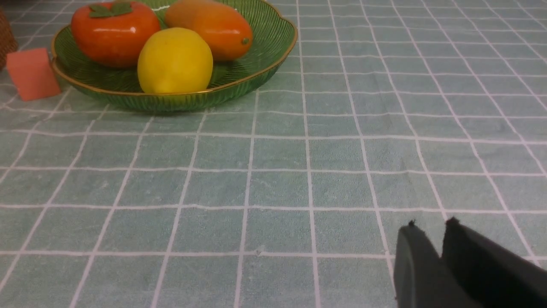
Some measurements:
Going straight from the surface at x=245, y=63 to the surface at x=301, y=69 covers 6.4 cm.
Taking depth into account, the surface at x=181, y=173 and the surface at x=285, y=280 are 12.4 cm apart.
The camera is separated from the surface at x=50, y=287 by 23.4 cm.
In camera coordinates, the surface at x=276, y=80 has a depth of 41.5 cm.
Of the surface at x=181, y=173 and the surface at x=301, y=69, the camera is closer to the surface at x=181, y=173.
When the surface at x=285, y=280 and the surface at x=245, y=63 are compared by camera distance, the farther is the surface at x=245, y=63.
